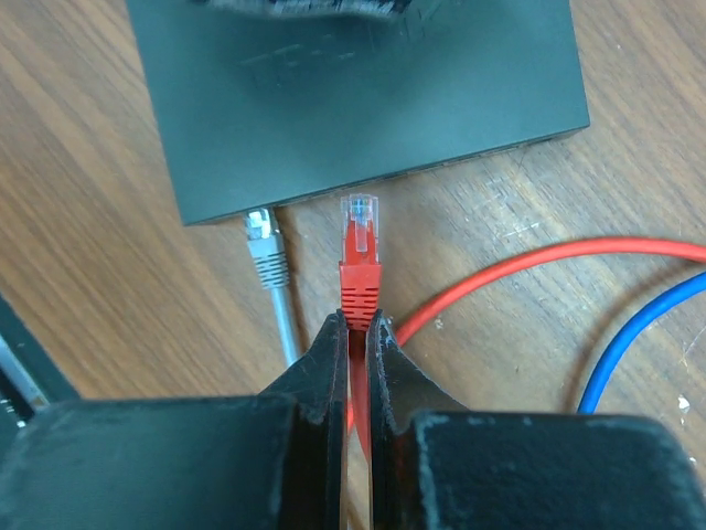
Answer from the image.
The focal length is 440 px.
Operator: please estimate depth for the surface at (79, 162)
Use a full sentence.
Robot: From the viewpoint of this photo, the surface at (79, 162) is 8 inches away.
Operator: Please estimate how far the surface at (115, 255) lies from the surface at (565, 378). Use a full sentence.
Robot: The 3D distance between the surface at (115, 255) and the surface at (565, 378) comes to 9 inches.
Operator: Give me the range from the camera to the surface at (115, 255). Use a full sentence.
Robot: The distance from the camera to the surface at (115, 255) comes out to 8 inches.
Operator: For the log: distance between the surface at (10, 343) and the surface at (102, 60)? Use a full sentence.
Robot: A straight line from the surface at (10, 343) to the surface at (102, 60) would be 6 inches long.
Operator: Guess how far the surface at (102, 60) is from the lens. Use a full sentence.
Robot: The distance between the lens and the surface at (102, 60) is 8 inches.
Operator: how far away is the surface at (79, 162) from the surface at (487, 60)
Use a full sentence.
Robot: The real-world distance between the surface at (487, 60) and the surface at (79, 162) is approximately 7 inches.
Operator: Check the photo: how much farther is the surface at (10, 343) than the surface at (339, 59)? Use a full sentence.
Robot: How much farther the surface at (10, 343) is than the surface at (339, 59) from the camera: 3 inches.
